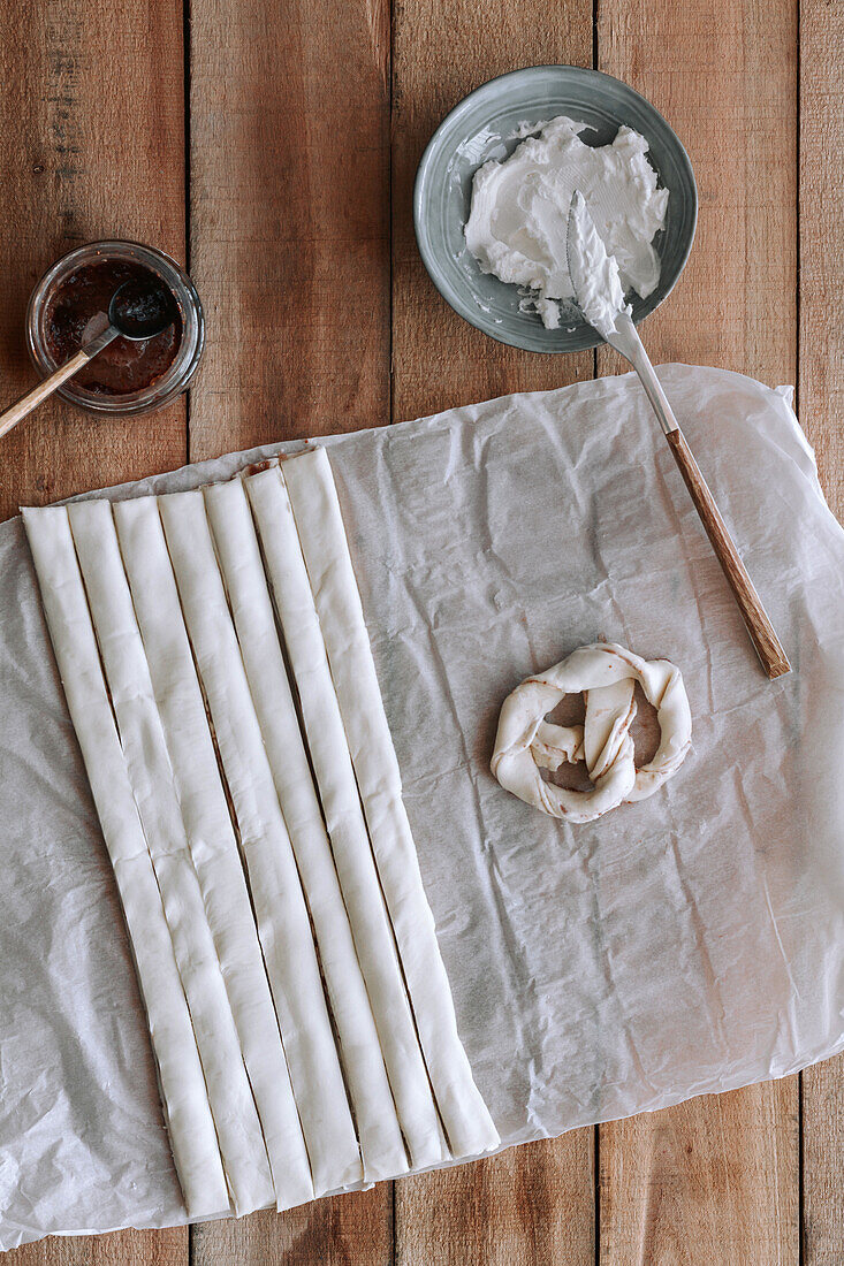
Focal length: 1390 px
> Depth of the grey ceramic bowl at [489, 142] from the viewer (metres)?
Somewhere near 0.61 m.
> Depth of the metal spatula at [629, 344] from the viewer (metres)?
Somewhere near 0.60 m.
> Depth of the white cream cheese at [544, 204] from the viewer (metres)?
Somewhere near 0.61 m.
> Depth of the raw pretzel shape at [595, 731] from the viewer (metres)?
Somewhere near 0.61 m.
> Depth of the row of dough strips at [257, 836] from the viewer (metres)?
Somewhere near 0.60 m.
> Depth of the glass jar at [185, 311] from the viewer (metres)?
Somewhere near 0.60 m.
